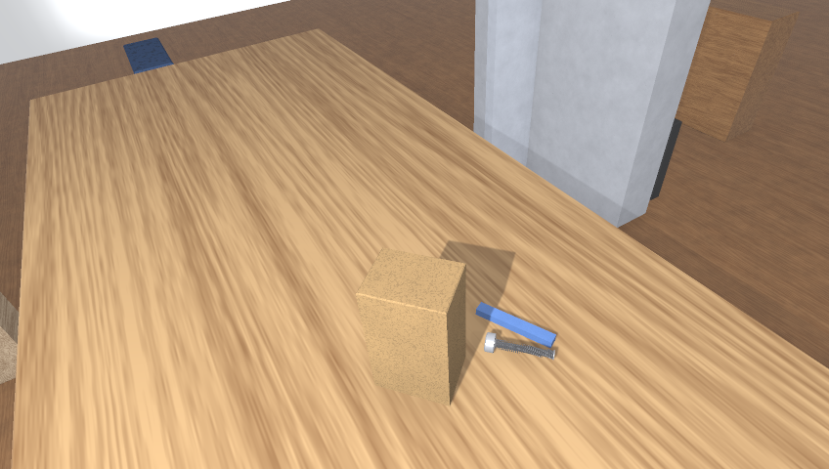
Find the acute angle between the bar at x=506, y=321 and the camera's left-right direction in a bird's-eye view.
34°
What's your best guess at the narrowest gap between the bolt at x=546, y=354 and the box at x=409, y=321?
0.6 in
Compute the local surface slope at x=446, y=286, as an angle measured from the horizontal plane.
0°
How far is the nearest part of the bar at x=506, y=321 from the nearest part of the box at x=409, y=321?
1.6 in
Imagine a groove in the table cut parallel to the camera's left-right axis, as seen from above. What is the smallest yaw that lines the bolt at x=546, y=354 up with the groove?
17°
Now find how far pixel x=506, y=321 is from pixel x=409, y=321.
4.9 in
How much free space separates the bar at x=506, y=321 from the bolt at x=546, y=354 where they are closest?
0.3 in
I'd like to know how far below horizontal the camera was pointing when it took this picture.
41°
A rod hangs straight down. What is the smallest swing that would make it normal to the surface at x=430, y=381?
90°
